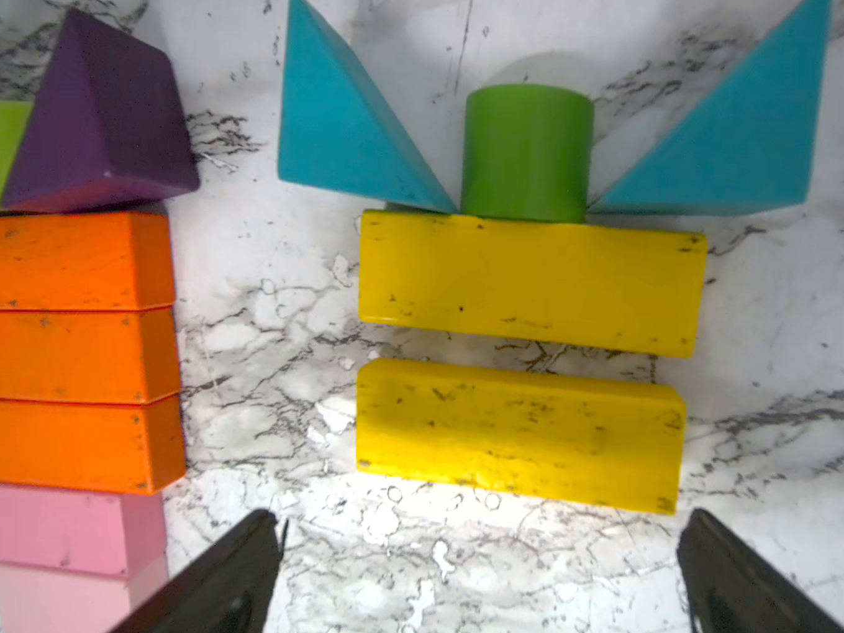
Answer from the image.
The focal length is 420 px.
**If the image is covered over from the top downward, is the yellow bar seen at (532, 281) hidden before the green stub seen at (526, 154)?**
no

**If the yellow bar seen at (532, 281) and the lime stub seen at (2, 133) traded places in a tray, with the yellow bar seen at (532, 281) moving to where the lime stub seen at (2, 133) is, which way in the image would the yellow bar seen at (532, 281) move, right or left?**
left

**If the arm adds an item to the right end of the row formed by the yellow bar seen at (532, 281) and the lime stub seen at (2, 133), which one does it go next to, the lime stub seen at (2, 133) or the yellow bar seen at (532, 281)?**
the yellow bar

